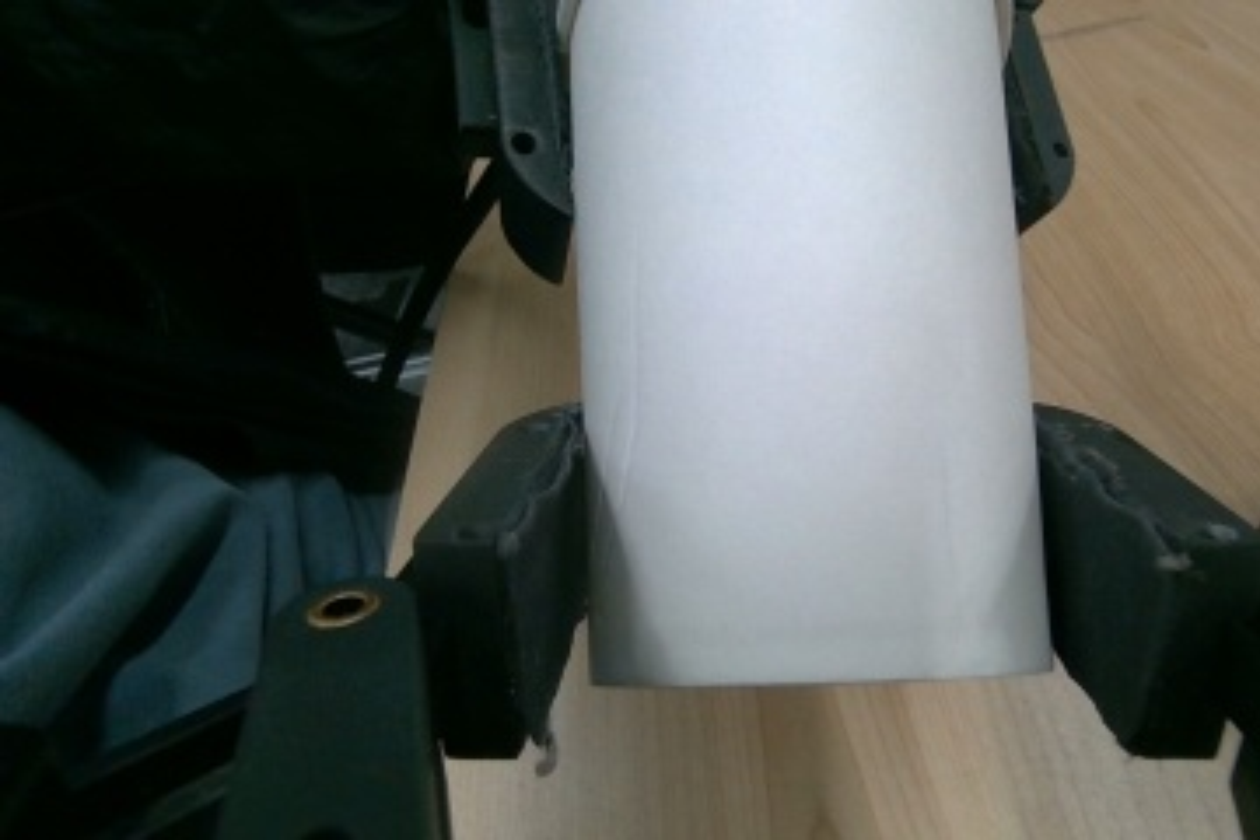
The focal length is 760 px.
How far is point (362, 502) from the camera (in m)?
0.336
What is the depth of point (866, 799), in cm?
18.2
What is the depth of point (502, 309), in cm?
34.4
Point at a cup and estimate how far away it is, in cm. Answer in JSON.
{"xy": [806, 351], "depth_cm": 7.9}
